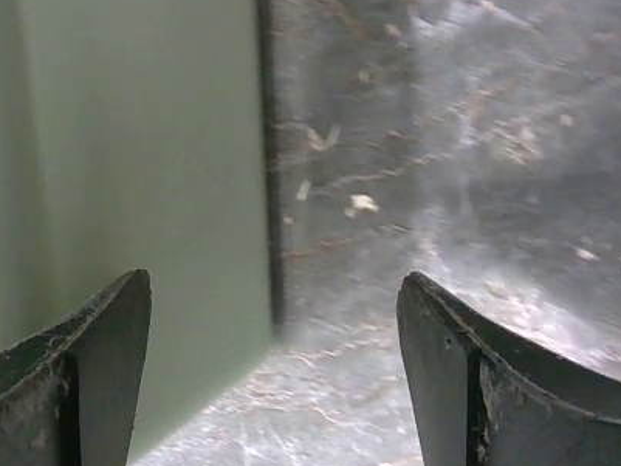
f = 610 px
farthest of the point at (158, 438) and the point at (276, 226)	point at (276, 226)
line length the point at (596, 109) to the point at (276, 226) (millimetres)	109
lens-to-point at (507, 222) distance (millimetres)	162
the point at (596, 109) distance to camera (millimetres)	143
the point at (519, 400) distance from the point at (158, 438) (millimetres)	128
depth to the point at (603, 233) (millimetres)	148
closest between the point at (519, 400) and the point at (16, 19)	point at (519, 400)
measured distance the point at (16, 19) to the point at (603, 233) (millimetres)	142
